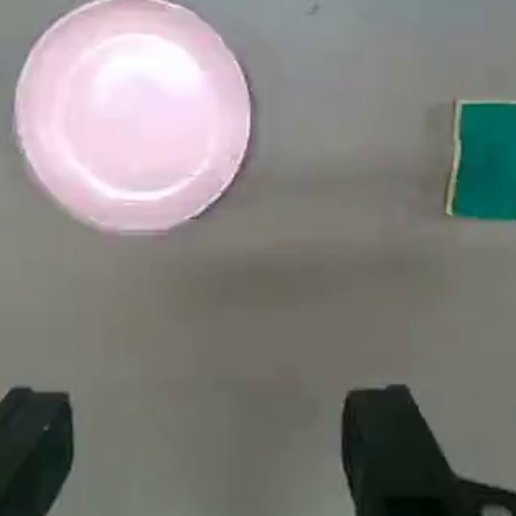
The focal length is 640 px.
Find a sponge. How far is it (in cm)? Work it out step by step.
Pixel: (495, 134)
Edges: (488, 219), (500, 101)
Size in pixels = sqrt((500 - 488)^2 + (219 - 101)^2) = 119 px
True size: about 10.2 cm
Depth = focal length * true size / size in pixels = 640 * 10.2 / 119 = 54.9 cm
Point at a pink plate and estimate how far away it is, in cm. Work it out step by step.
Pixel: (132, 89)
Edges: (15, 113), (249, 113)
Size in pixels = 249 - 15 = 234 px
True size: about 20.4 cm
Depth = focal length * true size / size in pixels = 640 * 20.4 / 234 = 55.8 cm
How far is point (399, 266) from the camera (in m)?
0.583
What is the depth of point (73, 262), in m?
0.594
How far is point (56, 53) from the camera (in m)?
0.549
